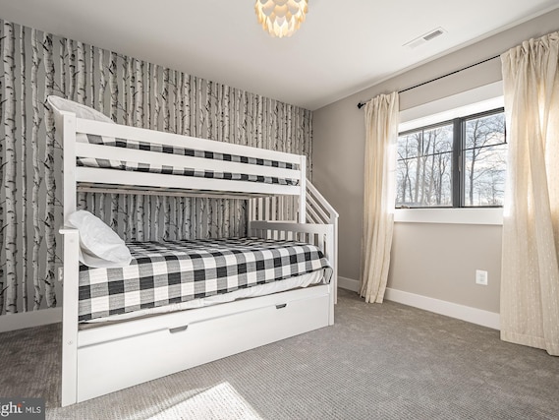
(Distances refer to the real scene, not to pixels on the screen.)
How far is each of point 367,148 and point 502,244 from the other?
1.52 m

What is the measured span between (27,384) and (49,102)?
147 cm

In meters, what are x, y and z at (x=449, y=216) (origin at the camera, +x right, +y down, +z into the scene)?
(1.43, 0.06, 2.60)

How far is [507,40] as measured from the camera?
2.24 m

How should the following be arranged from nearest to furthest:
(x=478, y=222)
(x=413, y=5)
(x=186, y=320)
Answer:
(x=186, y=320), (x=413, y=5), (x=478, y=222)

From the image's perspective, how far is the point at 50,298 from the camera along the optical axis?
2496 millimetres

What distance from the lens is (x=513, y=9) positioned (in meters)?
2.04

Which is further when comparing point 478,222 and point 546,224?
point 478,222

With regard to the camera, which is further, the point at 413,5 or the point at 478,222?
the point at 478,222

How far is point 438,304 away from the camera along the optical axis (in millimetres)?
2681

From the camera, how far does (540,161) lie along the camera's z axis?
1934 mm

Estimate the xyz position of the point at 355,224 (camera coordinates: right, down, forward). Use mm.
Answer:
(849, 165, 3512)

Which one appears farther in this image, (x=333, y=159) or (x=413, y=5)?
(x=333, y=159)

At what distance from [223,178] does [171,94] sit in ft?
4.35

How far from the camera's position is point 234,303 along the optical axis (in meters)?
1.89

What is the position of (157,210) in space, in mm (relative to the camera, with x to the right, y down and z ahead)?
(-1107, 9, 2945)

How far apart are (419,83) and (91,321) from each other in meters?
3.02

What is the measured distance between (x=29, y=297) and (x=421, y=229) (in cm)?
320

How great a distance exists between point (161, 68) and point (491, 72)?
9.15ft

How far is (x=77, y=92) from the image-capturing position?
103 inches

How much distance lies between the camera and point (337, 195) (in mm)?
3741

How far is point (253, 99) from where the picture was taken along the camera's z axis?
3618 millimetres

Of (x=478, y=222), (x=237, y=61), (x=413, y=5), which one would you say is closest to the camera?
(x=413, y=5)
